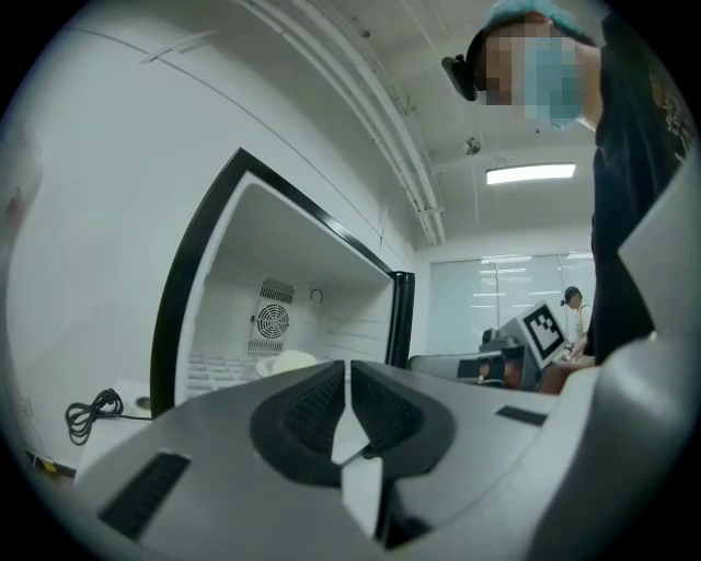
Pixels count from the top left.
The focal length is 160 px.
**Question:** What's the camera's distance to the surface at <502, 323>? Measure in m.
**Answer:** 1.92 m

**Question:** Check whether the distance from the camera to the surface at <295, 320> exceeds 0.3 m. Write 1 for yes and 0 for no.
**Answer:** 1

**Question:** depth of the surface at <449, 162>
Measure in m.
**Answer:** 1.81 m

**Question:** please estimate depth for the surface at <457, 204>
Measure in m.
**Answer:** 2.69 m

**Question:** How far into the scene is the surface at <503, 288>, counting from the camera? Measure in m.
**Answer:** 2.03 m

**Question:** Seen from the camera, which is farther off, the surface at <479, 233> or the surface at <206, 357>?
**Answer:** the surface at <479, 233>

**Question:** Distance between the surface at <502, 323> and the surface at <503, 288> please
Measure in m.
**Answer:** 0.54 m

